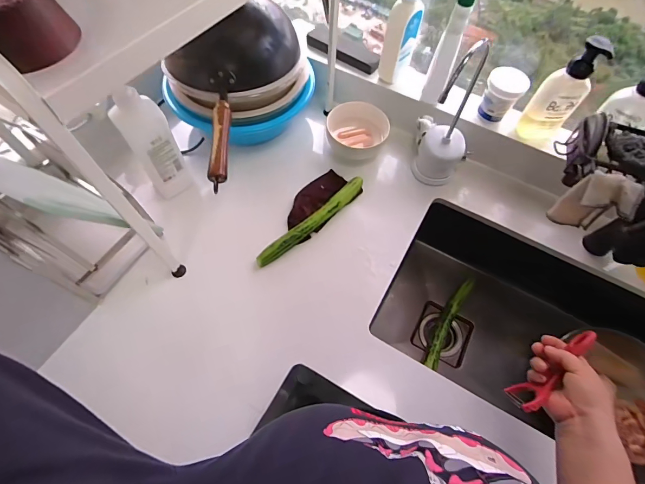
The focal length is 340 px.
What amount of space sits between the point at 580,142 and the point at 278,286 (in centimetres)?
57.6

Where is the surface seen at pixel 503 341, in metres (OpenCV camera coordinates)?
(0.564, 0.308, 1.064)

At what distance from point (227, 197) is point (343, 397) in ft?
1.728

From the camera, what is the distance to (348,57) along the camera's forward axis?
82.9 cm

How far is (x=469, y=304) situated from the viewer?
1.098 meters

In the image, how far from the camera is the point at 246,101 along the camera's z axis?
79.3 centimetres

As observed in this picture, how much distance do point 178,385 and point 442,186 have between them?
0.683 meters

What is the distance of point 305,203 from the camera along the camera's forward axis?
74.4cm

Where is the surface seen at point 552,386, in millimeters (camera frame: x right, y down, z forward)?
(309, 194, 460)

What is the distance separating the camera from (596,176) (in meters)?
0.512

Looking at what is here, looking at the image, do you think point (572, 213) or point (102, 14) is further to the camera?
point (572, 213)

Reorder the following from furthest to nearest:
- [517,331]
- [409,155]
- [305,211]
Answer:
[517,331], [409,155], [305,211]

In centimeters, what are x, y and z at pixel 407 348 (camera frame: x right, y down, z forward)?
(20.9, 26.0, 83.8)

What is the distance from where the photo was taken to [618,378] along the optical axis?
80.8cm

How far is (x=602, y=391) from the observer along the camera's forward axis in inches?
17.07

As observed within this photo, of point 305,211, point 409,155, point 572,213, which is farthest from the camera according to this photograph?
point 409,155

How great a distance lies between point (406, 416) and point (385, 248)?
336 mm

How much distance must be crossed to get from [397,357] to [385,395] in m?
0.071

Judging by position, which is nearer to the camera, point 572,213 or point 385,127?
point 572,213

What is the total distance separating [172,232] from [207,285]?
146mm

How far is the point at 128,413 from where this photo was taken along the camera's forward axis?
0.545 meters

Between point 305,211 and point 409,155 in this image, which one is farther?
point 409,155

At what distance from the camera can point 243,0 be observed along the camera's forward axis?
18.49 inches
